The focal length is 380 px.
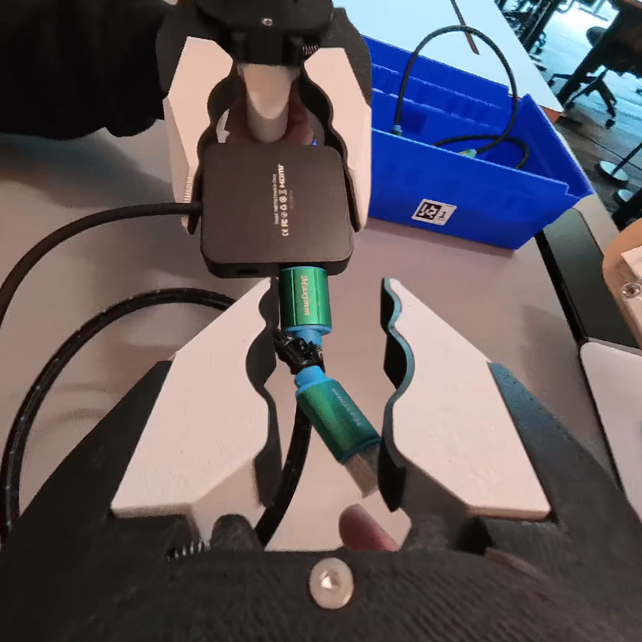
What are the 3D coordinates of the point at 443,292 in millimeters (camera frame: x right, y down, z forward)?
(128, -30, 395)

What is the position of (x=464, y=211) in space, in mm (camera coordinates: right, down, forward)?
(156, -120, 411)

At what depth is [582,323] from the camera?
431 mm

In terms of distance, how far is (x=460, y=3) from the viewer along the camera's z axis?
3.309 feet

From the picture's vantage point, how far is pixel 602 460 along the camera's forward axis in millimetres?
331

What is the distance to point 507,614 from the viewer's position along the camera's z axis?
47 mm

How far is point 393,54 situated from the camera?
45.9 cm

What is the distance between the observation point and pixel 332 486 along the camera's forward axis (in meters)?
0.259

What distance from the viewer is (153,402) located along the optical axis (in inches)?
3.22

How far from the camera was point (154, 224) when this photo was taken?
0.340 meters

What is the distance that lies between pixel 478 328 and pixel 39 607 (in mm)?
382

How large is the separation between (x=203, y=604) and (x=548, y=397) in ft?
1.254

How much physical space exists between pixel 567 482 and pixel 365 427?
57 mm

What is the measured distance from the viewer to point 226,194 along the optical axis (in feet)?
0.514

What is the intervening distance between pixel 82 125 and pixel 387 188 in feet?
0.878

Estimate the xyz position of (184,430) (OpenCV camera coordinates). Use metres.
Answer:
(-0.026, 0.021, 0.076)

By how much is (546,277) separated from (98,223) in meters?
0.471
